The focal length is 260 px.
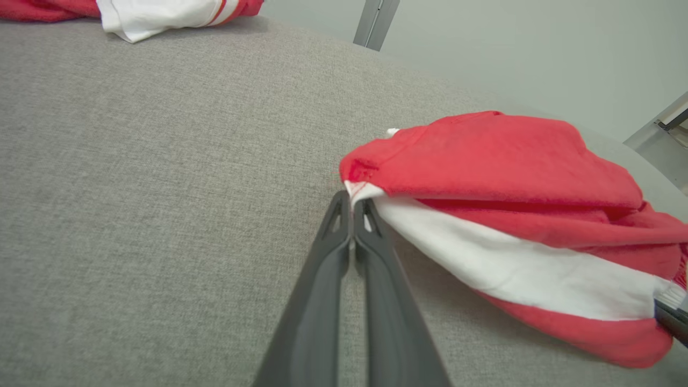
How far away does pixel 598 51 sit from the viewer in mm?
663

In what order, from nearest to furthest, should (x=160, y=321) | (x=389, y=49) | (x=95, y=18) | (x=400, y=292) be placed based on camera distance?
(x=400, y=292) < (x=160, y=321) < (x=95, y=18) < (x=389, y=49)

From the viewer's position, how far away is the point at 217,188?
5.82 inches

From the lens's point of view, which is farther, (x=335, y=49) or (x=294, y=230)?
(x=335, y=49)

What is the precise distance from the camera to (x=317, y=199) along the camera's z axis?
16.3cm

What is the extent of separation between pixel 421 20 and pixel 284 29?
444 millimetres

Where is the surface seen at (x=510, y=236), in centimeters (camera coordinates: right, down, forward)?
(7.9, 2.6, 12.3)

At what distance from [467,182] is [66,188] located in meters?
0.195

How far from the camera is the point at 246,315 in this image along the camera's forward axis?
117 millimetres

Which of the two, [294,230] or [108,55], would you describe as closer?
[294,230]

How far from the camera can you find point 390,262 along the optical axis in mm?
72

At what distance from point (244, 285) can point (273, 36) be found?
0.905 feet

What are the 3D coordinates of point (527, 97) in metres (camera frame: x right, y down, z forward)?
(0.535, -0.251, 0.760)

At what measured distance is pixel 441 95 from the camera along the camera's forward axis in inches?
12.56

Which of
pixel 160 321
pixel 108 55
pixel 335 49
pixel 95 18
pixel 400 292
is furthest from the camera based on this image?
pixel 335 49

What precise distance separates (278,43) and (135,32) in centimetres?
12.9

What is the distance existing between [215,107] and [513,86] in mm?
827

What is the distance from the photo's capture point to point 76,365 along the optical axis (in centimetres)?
9.1

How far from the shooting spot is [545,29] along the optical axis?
630 mm

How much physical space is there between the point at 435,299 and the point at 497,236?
0.053 metres

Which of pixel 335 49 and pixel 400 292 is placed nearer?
pixel 400 292

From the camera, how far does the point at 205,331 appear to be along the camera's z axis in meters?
0.109

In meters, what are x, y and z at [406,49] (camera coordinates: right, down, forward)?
(0.159, -0.344, 0.674)
